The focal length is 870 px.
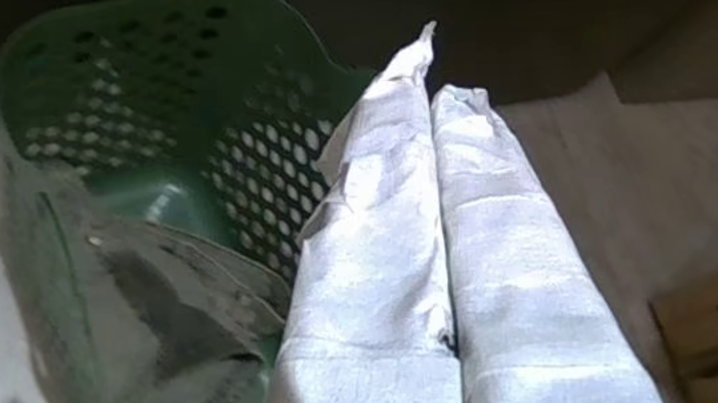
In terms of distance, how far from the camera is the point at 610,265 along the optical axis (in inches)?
45.96

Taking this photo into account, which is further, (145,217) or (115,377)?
(145,217)

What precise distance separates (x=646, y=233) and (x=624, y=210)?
4.4 cm

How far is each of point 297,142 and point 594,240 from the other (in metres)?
0.543

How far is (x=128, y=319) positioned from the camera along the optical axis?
29.54 inches

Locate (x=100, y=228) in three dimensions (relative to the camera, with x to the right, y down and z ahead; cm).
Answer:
(-23.6, 2.2, 78.4)

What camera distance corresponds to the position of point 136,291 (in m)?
0.767

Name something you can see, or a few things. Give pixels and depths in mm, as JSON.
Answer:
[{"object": "clothes", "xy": [160, 325], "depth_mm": 762}, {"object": "basket", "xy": [135, 85], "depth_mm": 789}]

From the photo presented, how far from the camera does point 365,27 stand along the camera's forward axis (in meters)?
0.859

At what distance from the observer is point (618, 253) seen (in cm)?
117.9

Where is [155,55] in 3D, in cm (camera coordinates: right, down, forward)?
(-18.2, -13.1, 75.7)

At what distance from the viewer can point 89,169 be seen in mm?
869

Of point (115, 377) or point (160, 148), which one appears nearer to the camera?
point (115, 377)

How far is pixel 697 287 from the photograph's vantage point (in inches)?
42.97

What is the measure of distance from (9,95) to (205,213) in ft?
1.057

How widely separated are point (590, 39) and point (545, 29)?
10.4 centimetres

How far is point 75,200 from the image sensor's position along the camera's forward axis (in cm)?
79.4
